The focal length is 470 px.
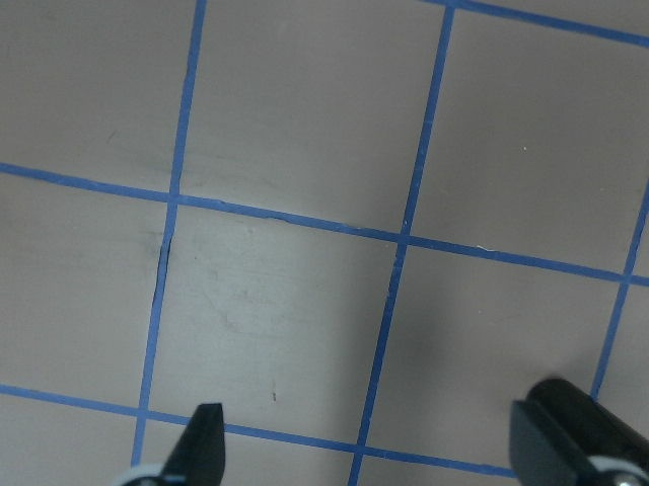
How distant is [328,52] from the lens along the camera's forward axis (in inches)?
18.17

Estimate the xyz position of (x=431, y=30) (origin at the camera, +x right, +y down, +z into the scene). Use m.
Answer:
(0.101, -0.208, 0.460)

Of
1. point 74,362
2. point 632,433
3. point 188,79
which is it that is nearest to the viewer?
point 632,433

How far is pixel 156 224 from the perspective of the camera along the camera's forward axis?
1.580ft

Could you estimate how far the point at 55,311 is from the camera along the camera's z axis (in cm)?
49.2

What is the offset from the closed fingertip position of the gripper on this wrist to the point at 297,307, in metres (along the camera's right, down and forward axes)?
(-0.045, 0.010, 0.334)

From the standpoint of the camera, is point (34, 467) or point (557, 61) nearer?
point (557, 61)

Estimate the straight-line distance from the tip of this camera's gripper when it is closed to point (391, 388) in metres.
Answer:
0.365

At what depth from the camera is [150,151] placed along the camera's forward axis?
1.549ft

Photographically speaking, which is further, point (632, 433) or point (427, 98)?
point (427, 98)

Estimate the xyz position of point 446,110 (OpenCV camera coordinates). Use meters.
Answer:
(0.118, -0.132, 0.470)

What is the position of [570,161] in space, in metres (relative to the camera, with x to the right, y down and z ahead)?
(0.246, -0.082, 0.477)

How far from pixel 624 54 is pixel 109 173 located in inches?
20.85

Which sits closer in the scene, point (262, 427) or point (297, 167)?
point (297, 167)

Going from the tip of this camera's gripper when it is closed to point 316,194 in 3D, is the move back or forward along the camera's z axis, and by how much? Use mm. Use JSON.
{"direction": "forward", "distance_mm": 319}

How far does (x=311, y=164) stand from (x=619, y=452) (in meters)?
0.362

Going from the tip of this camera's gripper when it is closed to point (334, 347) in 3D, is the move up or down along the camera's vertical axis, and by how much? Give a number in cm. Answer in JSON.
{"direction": "down", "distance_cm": 5.4}

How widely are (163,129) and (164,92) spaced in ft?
0.117

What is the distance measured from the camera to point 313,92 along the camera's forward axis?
1.530 ft

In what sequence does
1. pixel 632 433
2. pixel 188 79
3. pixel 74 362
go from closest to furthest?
pixel 632 433 < pixel 188 79 < pixel 74 362

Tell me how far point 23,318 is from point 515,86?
22.07 inches

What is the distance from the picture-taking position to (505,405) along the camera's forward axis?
51.0 cm

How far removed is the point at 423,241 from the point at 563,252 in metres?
0.147

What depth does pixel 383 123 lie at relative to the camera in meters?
0.471

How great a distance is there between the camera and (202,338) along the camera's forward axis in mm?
498

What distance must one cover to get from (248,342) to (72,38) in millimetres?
351

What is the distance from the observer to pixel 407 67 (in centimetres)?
46.4
